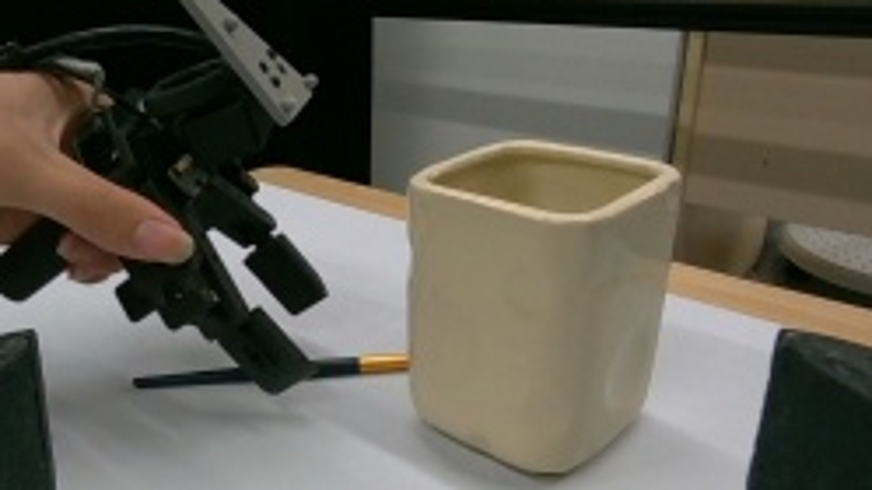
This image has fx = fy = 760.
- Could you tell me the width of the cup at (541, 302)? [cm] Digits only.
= 9.7
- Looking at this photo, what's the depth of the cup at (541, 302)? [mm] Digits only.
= 250
